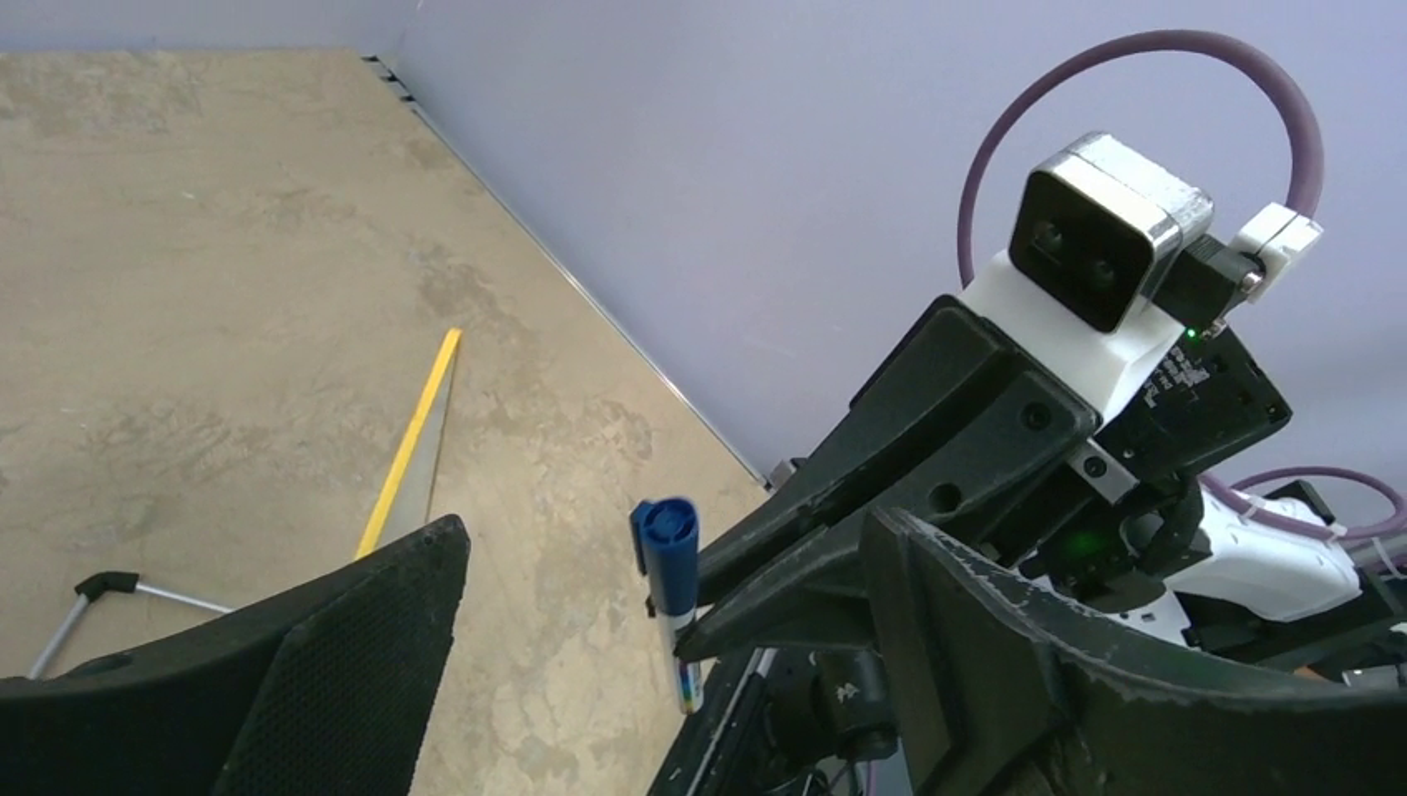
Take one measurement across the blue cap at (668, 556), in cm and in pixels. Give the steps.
Actual size ≈ 1.3 cm
Opposite edges: (636, 556), (697, 556)
Apparent size = 697 − 636 = 61 px
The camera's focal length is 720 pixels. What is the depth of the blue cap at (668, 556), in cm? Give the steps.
Depth = focal length × actual size / apparent size = 720 × 1.3 / 61 = 15.3 cm
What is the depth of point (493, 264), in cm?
71.6
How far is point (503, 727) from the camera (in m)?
0.469
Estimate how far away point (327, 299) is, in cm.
56.4
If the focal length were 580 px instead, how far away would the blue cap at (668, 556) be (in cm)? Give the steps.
Depth = focal length × actual size / apparent size = 580 × 1.3 / 61 = 12.4 cm
